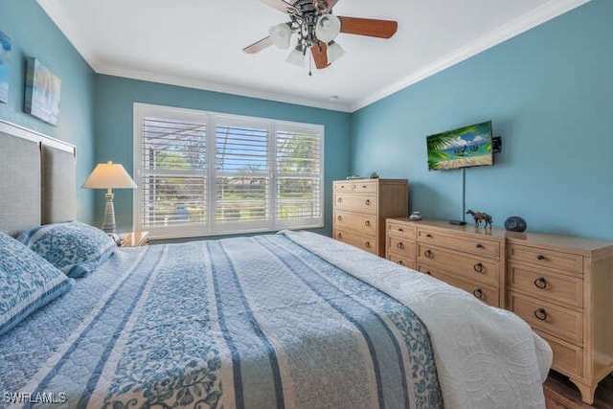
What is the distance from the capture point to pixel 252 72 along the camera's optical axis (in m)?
3.10

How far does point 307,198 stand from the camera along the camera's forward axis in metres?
4.20

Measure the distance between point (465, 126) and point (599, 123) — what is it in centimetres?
89

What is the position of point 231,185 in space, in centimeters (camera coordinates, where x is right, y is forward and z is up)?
(-106, 363, 27)

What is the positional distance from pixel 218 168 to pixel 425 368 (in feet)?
10.8

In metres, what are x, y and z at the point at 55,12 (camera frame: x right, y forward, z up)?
(-1.96, 2.01, 1.50)

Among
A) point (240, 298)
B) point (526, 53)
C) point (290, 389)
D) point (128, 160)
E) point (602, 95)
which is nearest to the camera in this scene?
point (290, 389)

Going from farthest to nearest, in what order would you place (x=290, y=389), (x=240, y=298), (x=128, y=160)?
(x=128, y=160) → (x=240, y=298) → (x=290, y=389)

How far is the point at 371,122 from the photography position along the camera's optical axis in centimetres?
397

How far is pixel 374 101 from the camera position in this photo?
3.87m

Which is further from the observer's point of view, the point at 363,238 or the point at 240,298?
the point at 363,238

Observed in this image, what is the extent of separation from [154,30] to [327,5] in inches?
66.0

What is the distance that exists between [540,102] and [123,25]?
3.57 metres

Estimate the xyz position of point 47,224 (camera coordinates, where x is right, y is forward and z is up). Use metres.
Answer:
(-1.79, 1.77, -0.14)

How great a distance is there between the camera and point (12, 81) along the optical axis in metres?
1.60

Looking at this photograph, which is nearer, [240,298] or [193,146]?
[240,298]

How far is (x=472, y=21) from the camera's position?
2.16 m

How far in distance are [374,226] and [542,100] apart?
1868mm

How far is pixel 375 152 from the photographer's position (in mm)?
3889

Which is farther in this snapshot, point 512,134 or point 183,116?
point 183,116

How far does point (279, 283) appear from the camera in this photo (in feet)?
4.17

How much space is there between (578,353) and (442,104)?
95.5 inches

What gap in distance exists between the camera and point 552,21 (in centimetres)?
199
